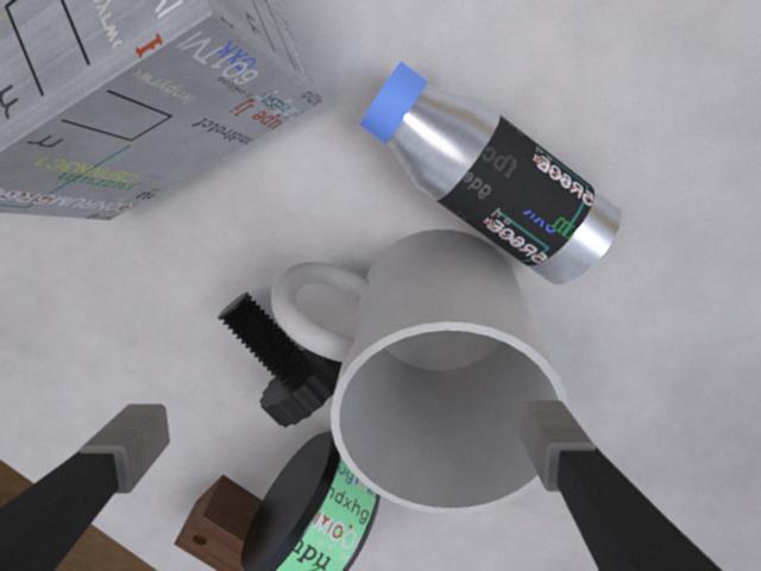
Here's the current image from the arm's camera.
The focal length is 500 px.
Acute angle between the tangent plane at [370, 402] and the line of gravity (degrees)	0 deg
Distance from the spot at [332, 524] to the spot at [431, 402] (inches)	3 in
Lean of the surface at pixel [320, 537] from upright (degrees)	52 deg
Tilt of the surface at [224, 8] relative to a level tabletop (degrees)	90 deg
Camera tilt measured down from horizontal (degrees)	66 deg
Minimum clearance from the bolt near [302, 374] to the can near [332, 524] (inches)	1 in
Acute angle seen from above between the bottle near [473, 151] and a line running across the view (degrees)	35 deg
